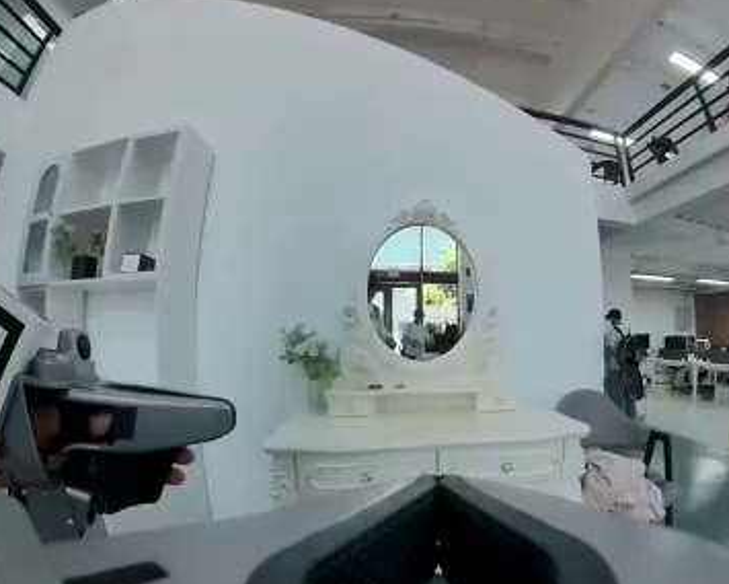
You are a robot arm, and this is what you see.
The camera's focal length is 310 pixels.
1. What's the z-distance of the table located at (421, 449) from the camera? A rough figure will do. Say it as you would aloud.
seven hundred seventy-two millimetres
